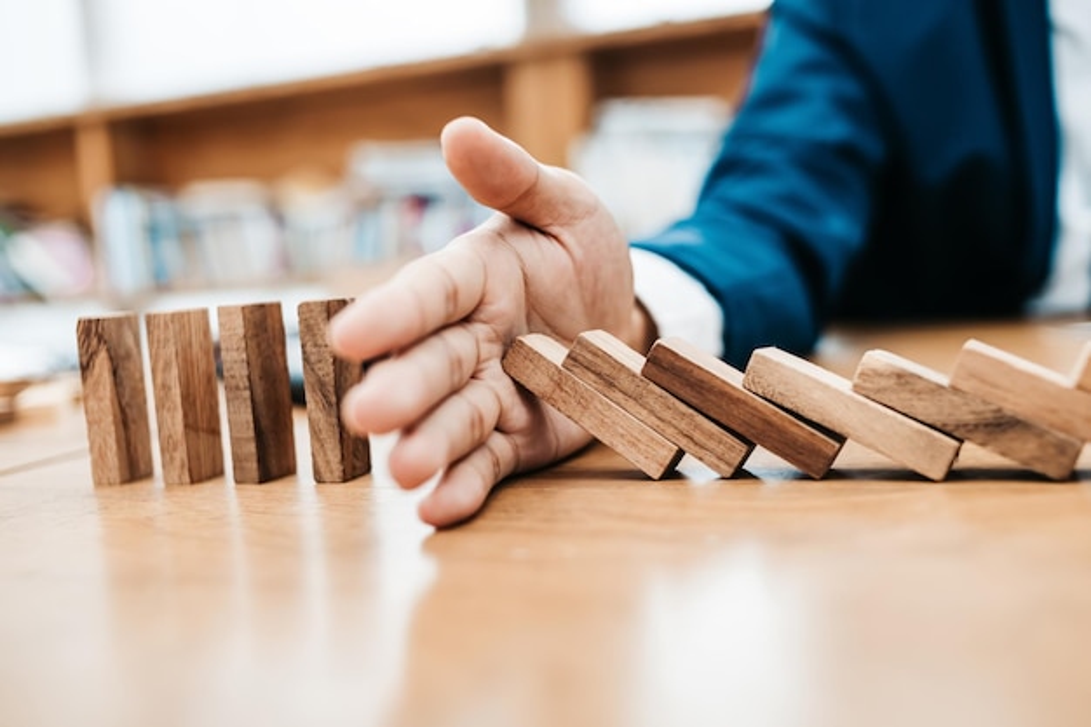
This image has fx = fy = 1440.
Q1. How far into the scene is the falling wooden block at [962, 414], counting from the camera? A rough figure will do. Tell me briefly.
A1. Maybe 44 centimeters.

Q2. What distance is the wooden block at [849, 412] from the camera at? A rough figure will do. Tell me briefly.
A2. It's 44 centimeters away.

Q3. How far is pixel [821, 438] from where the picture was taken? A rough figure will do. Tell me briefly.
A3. 44 centimeters, roughly.

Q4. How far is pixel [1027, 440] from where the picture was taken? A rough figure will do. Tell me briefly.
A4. That's 43 centimeters.

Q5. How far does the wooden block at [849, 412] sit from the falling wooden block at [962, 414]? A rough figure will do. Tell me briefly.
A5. Just about 3 centimeters.

